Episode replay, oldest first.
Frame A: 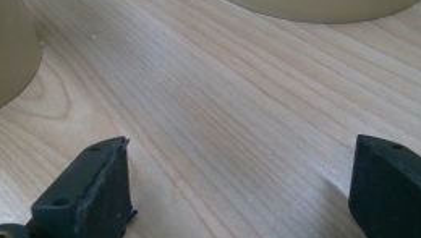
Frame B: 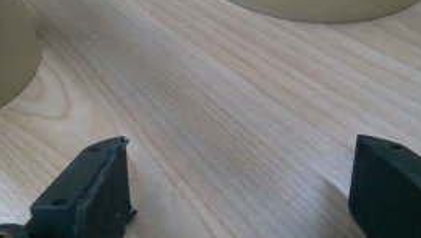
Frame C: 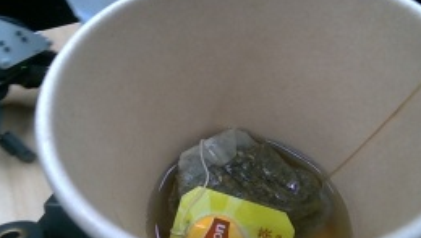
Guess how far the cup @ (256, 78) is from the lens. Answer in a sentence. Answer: The cup @ (256, 78) sits about 0.115 m away.
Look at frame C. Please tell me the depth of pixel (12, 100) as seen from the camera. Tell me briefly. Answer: About 0.455 m from the camera.
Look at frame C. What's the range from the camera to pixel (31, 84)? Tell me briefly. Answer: 0.409 m.
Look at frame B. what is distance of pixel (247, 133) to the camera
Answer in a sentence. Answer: I'd estimate 0.119 m.
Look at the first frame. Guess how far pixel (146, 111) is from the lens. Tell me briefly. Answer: Looks like 0.124 m.
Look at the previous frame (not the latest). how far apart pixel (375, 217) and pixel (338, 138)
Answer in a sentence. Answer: I get 0.040 m.
